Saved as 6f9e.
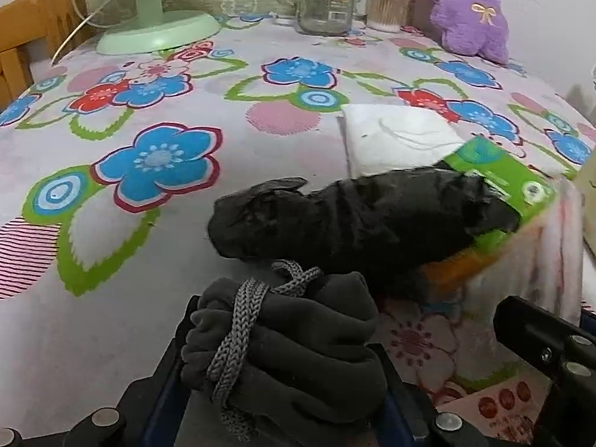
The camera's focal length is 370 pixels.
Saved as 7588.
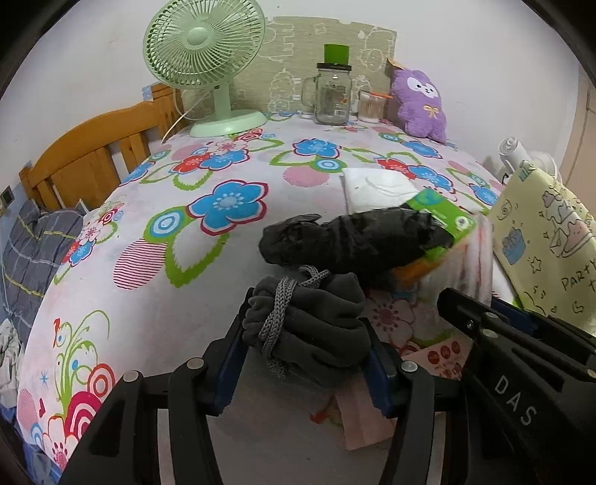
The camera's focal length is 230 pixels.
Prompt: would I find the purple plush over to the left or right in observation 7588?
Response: right

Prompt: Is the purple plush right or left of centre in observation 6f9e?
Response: right

